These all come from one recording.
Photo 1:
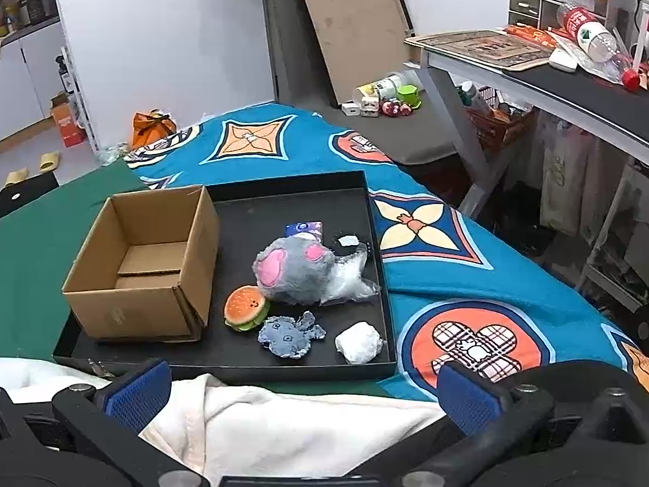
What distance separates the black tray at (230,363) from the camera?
16.9 inches
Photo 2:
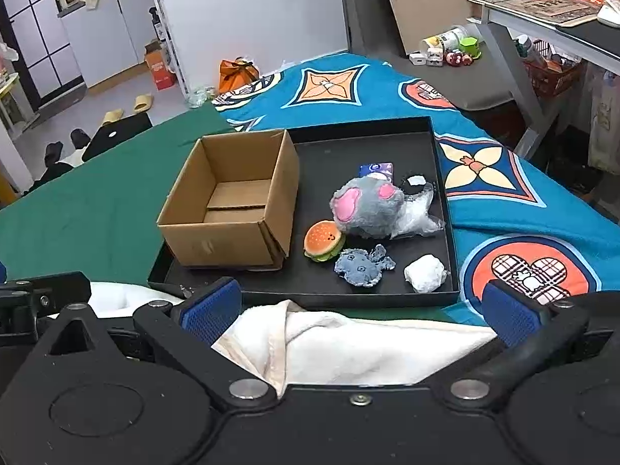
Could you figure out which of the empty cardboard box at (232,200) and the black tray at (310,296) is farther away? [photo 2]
the empty cardboard box
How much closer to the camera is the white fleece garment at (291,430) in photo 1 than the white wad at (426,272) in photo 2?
2.7 inches
